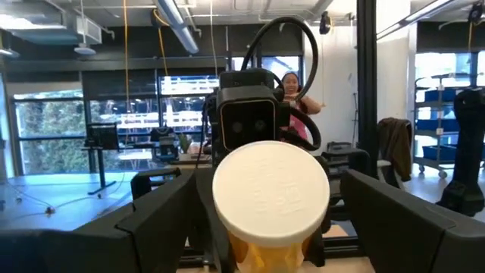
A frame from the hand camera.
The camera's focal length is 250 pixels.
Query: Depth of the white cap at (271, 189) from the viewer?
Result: Approximately 87 millimetres.
